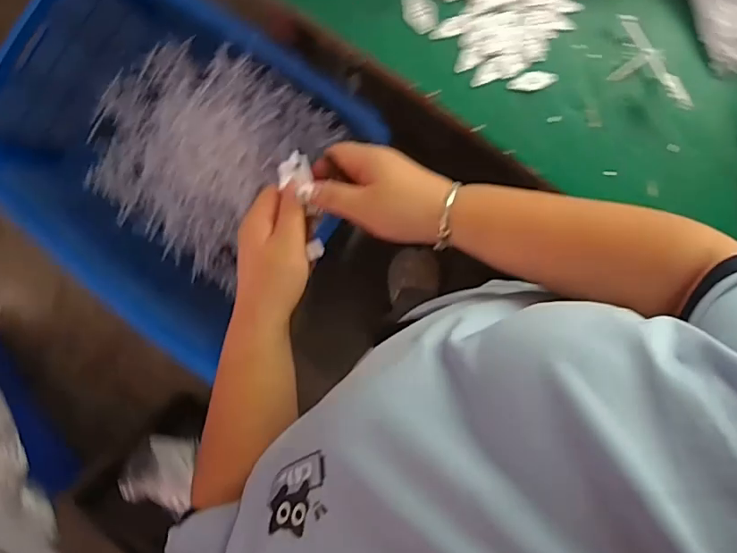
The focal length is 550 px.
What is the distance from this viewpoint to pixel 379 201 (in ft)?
1.37

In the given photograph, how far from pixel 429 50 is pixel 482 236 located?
0.34m

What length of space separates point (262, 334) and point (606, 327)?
271 mm

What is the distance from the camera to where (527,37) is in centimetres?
62.5

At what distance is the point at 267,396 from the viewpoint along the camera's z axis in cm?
44.5

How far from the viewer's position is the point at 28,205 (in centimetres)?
98.2

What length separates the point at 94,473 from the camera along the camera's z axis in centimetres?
134.0

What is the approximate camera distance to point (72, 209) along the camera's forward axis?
1150 mm

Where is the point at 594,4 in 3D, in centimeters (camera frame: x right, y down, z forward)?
(30.6, -35.4, 62.3)

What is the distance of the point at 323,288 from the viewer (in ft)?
5.03

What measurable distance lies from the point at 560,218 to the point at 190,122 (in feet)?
3.13

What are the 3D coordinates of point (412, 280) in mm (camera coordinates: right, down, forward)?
(109, 9, 1355)

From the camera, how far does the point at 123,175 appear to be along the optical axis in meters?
1.38

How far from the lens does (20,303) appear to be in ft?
5.02

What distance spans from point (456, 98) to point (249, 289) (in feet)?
1.21

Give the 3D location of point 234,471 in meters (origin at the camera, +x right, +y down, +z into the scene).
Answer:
(-0.111, 0.166, 0.433)
